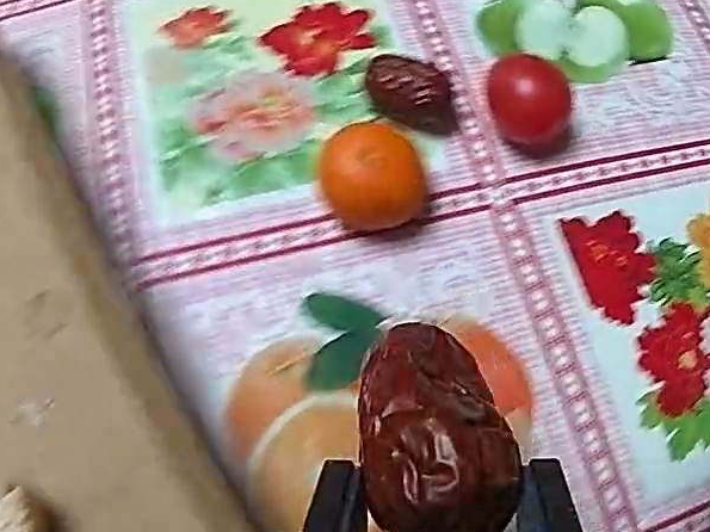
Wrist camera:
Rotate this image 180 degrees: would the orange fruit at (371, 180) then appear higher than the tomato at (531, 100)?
Yes.
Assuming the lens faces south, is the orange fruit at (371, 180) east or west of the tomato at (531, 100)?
East.
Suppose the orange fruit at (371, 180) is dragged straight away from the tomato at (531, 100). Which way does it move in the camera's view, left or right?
Left.
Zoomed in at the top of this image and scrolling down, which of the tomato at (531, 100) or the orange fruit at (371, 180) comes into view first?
The tomato.
